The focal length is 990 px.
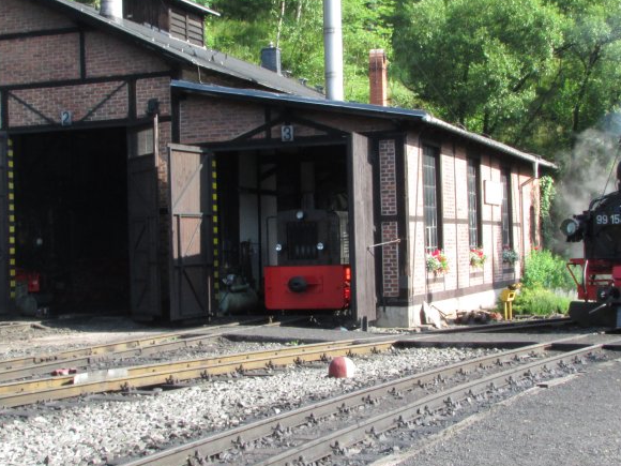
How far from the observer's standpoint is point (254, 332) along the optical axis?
1596cm

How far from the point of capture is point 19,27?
20.1 meters

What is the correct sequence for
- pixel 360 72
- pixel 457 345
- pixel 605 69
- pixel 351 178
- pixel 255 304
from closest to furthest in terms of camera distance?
1. pixel 457 345
2. pixel 351 178
3. pixel 255 304
4. pixel 605 69
5. pixel 360 72

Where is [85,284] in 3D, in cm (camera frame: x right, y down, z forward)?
(-569, 130, 2474)

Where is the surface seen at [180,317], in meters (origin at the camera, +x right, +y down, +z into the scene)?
(-2.33, 1.51, 17.62)

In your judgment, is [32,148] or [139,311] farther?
[32,148]

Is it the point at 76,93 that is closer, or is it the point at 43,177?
the point at 76,93

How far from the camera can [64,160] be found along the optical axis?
24.2 meters

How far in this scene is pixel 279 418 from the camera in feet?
25.4

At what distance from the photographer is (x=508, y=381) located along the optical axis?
10.4 metres

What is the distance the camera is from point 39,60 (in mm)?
19965

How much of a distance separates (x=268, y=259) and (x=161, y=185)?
483 centimetres

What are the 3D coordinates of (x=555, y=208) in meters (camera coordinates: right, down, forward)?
(7.90, -0.80, 32.14)

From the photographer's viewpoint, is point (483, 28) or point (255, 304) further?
point (483, 28)

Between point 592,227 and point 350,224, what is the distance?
13.2ft

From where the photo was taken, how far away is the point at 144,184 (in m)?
18.7

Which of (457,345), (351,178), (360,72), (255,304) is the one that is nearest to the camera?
(457,345)

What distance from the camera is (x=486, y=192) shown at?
22.1 meters

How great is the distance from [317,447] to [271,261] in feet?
48.9

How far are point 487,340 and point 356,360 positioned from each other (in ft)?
8.01

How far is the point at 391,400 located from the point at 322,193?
1414 centimetres

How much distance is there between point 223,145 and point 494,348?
23.4 ft

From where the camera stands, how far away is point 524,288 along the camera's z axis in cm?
2174
